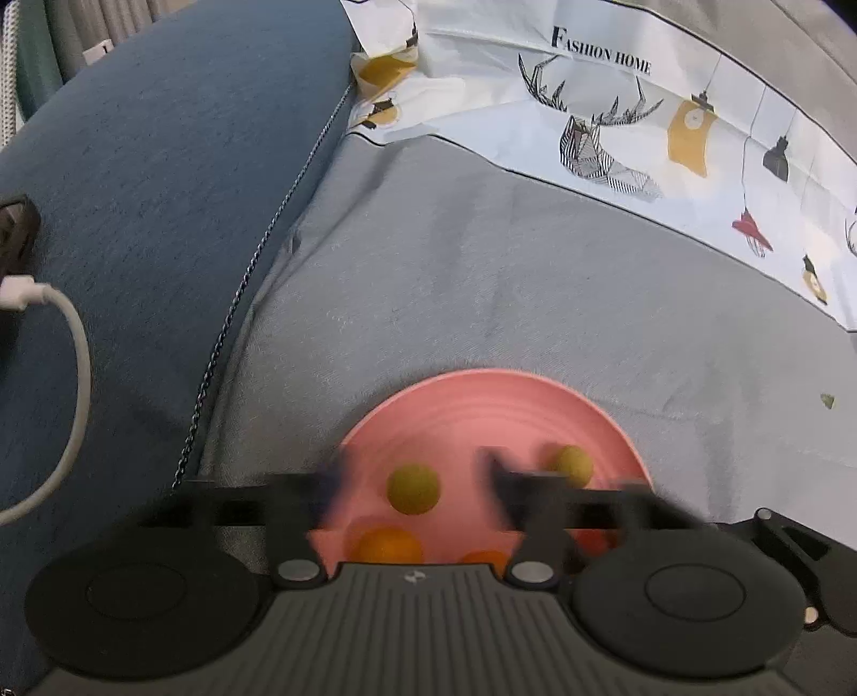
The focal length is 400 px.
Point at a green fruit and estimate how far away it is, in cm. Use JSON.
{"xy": [414, 489], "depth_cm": 19.4}
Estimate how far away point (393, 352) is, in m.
0.239
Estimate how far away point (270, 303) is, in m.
0.231
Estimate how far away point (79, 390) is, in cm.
7.6
